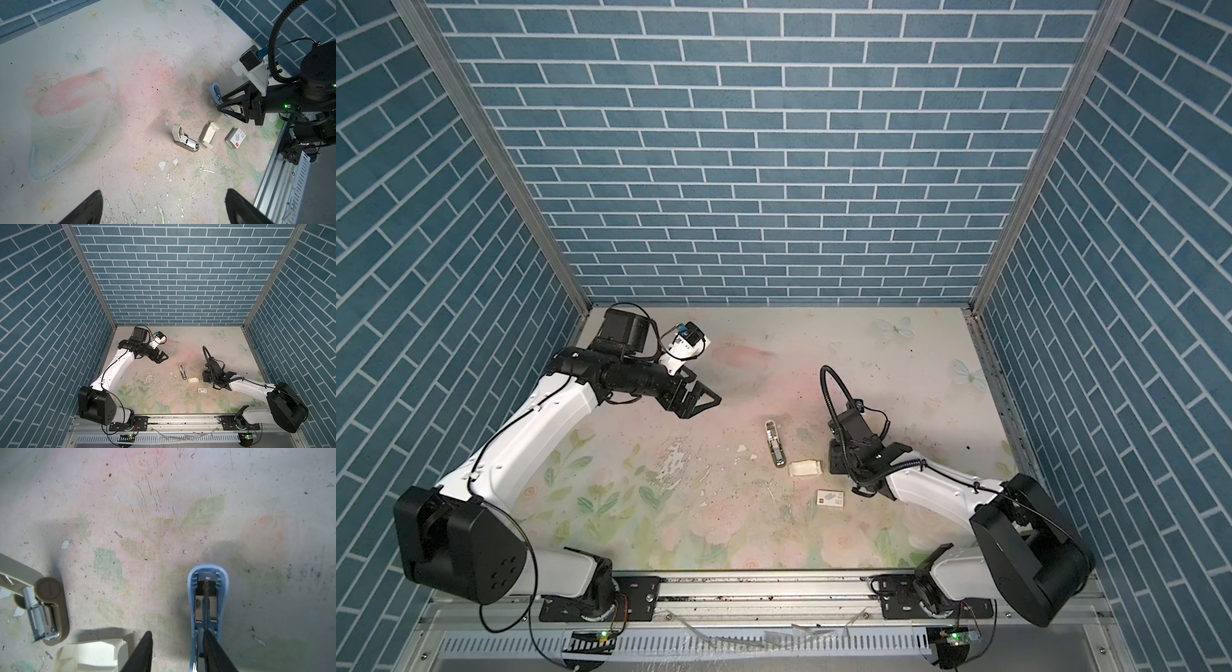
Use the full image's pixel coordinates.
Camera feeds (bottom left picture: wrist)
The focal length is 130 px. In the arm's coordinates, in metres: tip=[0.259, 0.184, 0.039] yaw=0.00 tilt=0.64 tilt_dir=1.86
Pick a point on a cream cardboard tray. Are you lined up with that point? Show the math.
Cream cardboard tray: pixel (91, 655)
Going straight down, the gripper lands at: (180, 625)
Error right in the picture: about -0.095 m
Error up in the picture: about -0.032 m
Picture right, in the arm's axes = (cos(yaw), sin(yaw)) = (cos(0.00), sin(0.00)) = (1.000, 0.000)
Picture up, in the arm's axes = (-sin(yaw), cos(yaw)) = (0.000, 1.000)
Move = error right * picture right + error up * picture up = -0.095 * (1.000, 0.000) + (-0.032) * (0.000, 1.000) = (-0.095, -0.032) m
Target = tip + move = (0.259, 0.184) + (-0.095, -0.032) = (0.164, 0.152) m
Distance to move = sqrt((-0.095)^2 + (-0.032)^2) = 0.100 m
Lined up (within 0.02 m)? 0.100 >= 0.02, so no
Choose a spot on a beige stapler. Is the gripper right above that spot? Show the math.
Beige stapler: pixel (48, 609)
Going straight down, the gripper lands at: (180, 625)
Error right in the picture: about -0.136 m
Error up in the picture: about 0.013 m
Picture right, in the arm's axes = (cos(yaw), sin(yaw)) = (cos(0.00), sin(0.00)) = (1.000, 0.000)
Picture up, in the arm's axes = (-sin(yaw), cos(yaw)) = (0.000, 1.000)
Move = error right * picture right + error up * picture up = -0.136 * (1.000, 0.000) + 0.013 * (0.000, 1.000) = (-0.136, 0.013) m
Target = tip + move = (0.259, 0.184) + (-0.136, 0.013) = (0.123, 0.197) m
Distance to move = sqrt((-0.136)^2 + 0.013^2) = 0.137 m
Lined up (within 0.02 m)? 0.137 >= 0.02, so no
